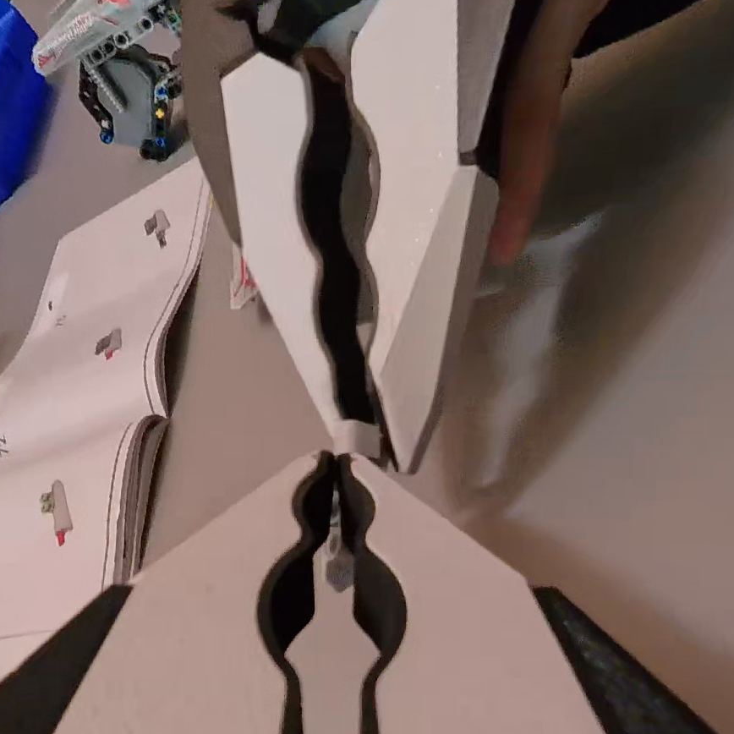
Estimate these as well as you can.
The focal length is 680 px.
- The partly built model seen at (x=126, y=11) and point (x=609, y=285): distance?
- 30.2 cm or so.
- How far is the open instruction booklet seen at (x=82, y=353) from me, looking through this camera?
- 32.7 cm or so.
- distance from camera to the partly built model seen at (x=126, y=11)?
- Maybe 39.3 cm.
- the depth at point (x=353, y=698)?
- Looks like 16.6 cm.
